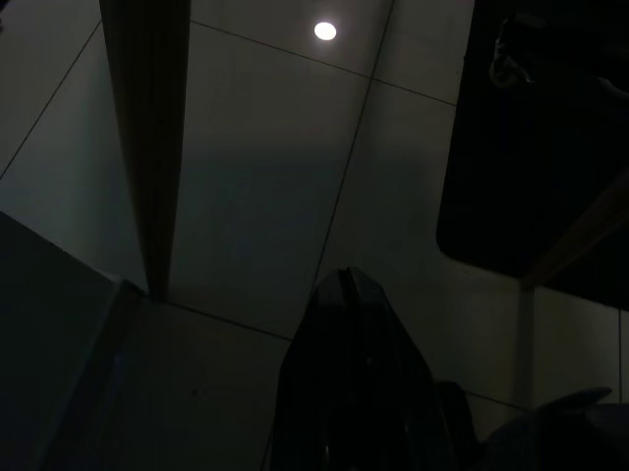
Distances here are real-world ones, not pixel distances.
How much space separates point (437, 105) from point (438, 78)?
0.07 metres

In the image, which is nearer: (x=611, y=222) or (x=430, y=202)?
(x=611, y=222)

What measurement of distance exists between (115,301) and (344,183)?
439mm

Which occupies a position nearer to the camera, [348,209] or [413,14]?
[348,209]

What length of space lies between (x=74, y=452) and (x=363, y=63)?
2.820 ft

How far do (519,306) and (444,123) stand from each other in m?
0.40

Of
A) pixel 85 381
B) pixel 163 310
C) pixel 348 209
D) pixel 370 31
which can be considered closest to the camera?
pixel 85 381

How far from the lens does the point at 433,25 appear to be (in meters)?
0.91

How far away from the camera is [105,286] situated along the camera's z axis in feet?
1.65

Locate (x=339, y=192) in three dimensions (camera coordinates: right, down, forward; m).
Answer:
(0.046, -0.084, 0.743)

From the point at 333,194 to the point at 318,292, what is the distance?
65.6cm

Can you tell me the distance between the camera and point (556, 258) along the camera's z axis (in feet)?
2.11

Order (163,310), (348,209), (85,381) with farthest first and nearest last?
(348,209)
(163,310)
(85,381)

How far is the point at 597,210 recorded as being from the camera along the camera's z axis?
52.2cm

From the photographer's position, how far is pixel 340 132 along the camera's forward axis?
79.2 centimetres

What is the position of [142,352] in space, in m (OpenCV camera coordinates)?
(-0.255, 0.172, 0.580)

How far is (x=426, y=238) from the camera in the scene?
28.92 inches

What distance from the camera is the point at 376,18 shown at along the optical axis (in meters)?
0.90

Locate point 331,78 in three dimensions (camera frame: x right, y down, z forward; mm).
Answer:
(35, -338, 831)

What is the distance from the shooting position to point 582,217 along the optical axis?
557 millimetres

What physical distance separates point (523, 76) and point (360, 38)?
359mm

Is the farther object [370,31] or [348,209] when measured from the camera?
[370,31]

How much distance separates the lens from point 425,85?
853 millimetres
